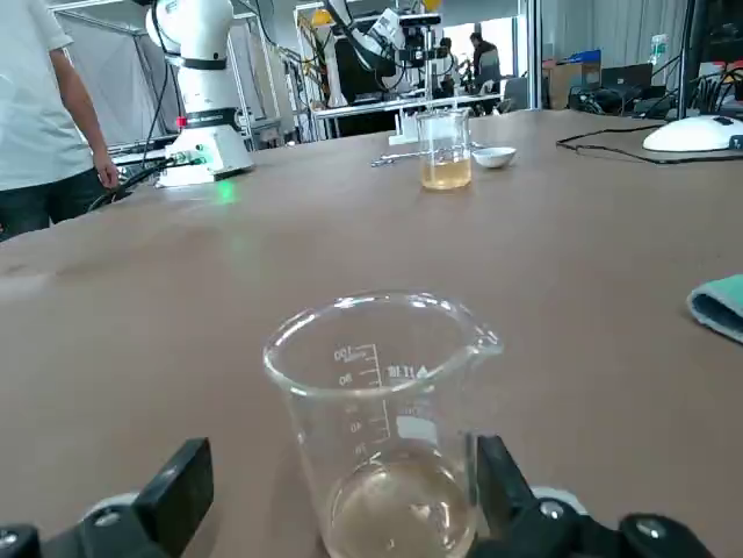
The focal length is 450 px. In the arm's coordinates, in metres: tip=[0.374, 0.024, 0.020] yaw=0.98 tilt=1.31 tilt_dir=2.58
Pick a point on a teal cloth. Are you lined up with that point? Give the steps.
Teal cloth: at (715, 302)
Spot straight below the gripper: (357, 485)
Gap right in the picture: about 0.189 m
Gap up in the picture: about 0.090 m
Picture right, in the arm's axes = (cos(yaw), sin(yaw)) = (cos(0.98), sin(0.98)) = (0.557, 0.830)
Picture up, in the arm's axes = (-sin(yaw), cos(yaw)) = (-0.830, 0.557)
Move = gap right * picture right + gap up * picture up = 0.189 * (0.557, 0.830) + 0.090 * (-0.830, 0.557) = (0.031, 0.207) m
Goal = tip + move = (0.374, 0.024) + (0.031, 0.207) = (0.405, 0.231) m
Length of the move = sqrt(0.031^2 + 0.207^2) = 0.209 m
Lined up (within 0.02 m)? 0.209 >= 0.02, so no
